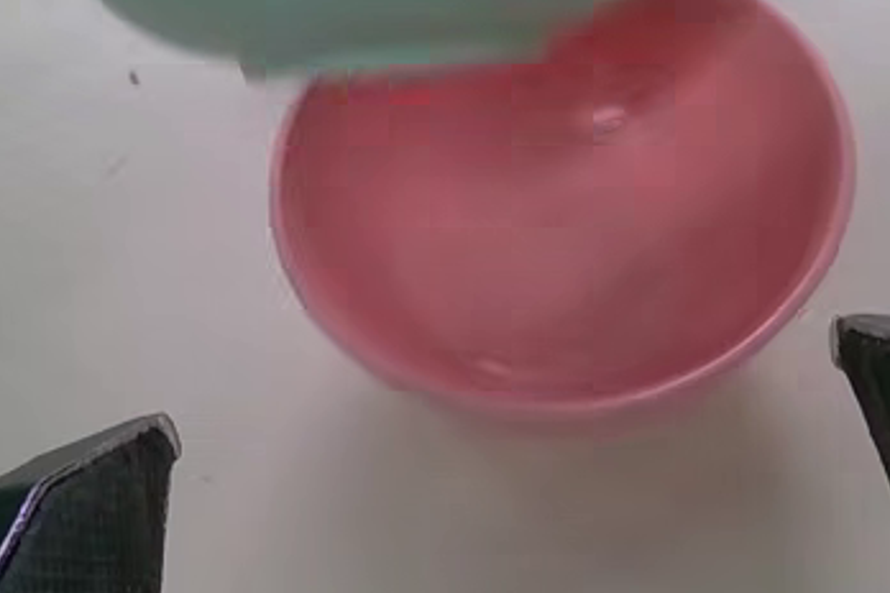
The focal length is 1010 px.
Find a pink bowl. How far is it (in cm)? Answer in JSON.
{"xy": [574, 233], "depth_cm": 25.8}
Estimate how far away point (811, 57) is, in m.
0.217
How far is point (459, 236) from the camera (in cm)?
25.7
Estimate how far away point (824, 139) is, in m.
0.210
